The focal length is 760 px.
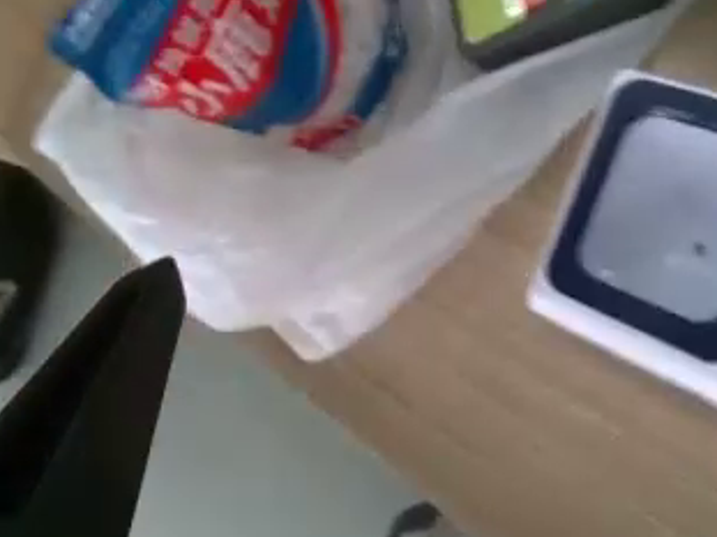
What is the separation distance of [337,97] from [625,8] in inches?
6.83

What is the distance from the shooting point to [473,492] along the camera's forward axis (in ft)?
1.168

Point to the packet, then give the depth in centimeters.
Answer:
(234, 24), 39.2 centimeters

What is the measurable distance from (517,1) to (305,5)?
0.388 feet

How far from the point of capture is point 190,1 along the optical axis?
0.374 meters

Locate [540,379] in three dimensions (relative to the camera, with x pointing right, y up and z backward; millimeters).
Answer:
(88, -53, -350)

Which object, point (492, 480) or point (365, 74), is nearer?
point (492, 480)

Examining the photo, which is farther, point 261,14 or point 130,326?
point 261,14

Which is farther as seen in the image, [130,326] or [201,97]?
[201,97]

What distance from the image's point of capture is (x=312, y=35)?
0.424 metres

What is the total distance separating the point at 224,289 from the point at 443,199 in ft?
0.373

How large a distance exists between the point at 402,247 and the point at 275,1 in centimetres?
14.7

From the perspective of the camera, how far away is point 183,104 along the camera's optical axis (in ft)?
1.336

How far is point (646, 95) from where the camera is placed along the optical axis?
1.000ft

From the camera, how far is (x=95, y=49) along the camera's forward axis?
38.0 centimetres

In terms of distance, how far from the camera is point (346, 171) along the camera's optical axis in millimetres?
379

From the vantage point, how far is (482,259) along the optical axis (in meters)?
0.385

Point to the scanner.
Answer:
(692,220)

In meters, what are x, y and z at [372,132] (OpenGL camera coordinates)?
(0.009, 0.082, -0.459)
